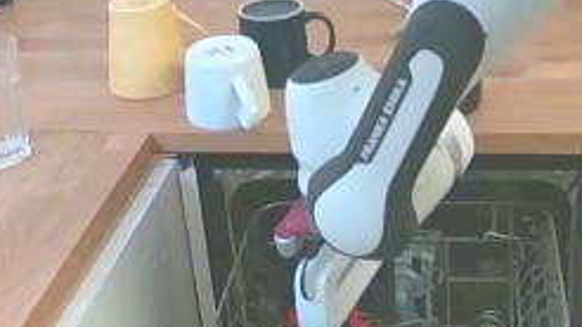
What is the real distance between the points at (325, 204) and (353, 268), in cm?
18.3
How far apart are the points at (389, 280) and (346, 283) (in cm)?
12.5
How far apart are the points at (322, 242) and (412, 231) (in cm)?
15.5
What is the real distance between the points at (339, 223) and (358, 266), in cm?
18.9
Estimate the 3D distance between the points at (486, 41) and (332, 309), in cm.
35.2
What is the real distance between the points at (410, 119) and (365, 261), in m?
0.29
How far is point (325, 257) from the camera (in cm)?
91.2
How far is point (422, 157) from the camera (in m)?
0.73
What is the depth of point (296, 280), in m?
0.91
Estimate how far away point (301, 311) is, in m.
0.92
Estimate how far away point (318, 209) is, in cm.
79.6
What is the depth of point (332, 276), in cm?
90.4
